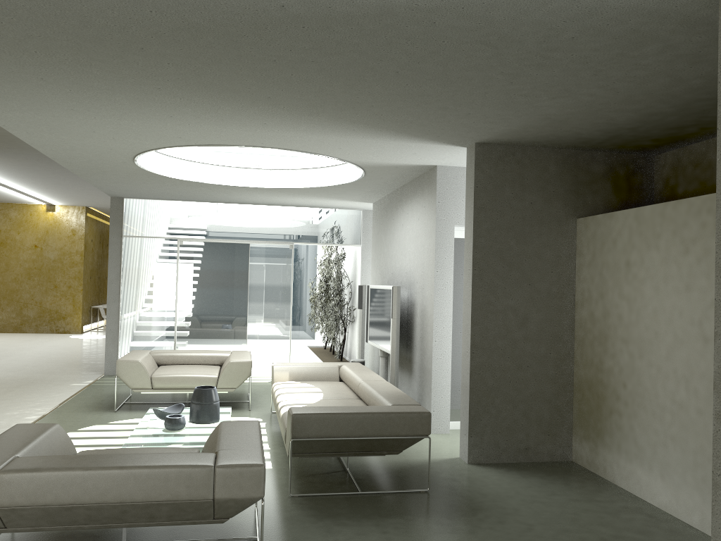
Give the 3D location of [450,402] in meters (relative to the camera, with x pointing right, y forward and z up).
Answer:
(0.94, 6.47, -1.37)

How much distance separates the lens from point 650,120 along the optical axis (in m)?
4.46

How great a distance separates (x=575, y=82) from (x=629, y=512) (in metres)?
2.83

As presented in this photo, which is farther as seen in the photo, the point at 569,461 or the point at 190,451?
the point at 569,461

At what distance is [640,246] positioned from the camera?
4.56 meters

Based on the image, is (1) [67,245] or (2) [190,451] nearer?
(2) [190,451]

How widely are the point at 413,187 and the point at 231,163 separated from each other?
2.42m

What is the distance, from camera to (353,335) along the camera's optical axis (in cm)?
1070

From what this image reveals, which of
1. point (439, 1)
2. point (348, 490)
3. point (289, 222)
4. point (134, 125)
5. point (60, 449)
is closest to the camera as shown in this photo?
point (439, 1)

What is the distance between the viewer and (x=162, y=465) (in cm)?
302

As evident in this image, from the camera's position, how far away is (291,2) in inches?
107

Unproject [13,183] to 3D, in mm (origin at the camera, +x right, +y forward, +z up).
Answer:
(-6932, 12482, 1738)

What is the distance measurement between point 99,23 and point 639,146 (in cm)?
427

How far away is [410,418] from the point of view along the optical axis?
4467 millimetres

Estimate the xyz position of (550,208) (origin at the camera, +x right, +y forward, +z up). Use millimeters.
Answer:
(1649, 5404, 539)

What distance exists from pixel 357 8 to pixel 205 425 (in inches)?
155

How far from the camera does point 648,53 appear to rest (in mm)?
3206

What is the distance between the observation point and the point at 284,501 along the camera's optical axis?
420 cm

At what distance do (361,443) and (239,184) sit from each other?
14.8 ft

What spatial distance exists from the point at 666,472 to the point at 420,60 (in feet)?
10.3

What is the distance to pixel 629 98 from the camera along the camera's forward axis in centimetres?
395

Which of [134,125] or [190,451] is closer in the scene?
[190,451]

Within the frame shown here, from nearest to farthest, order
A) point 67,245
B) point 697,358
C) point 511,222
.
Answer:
point 697,358
point 511,222
point 67,245
